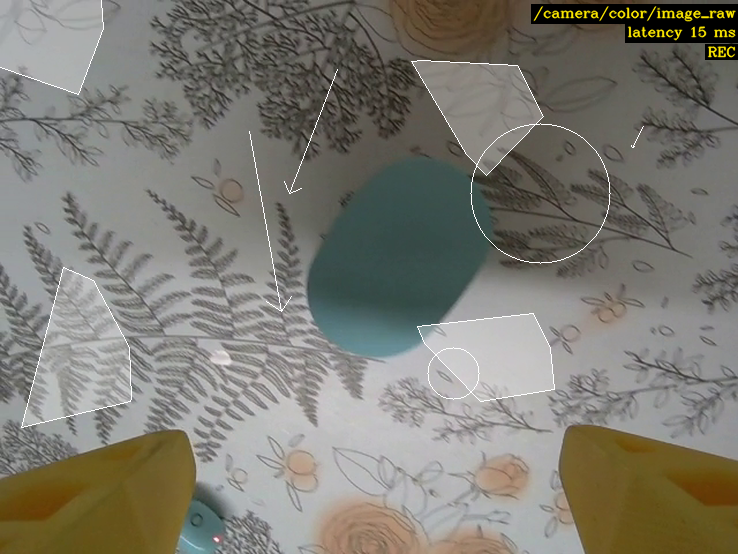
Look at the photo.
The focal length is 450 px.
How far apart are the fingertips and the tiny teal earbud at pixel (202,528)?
About 109 mm.
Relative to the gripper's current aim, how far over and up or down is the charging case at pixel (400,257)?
Right by 7 mm, then up by 24 mm.
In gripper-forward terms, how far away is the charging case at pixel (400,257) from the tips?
About 45 mm.
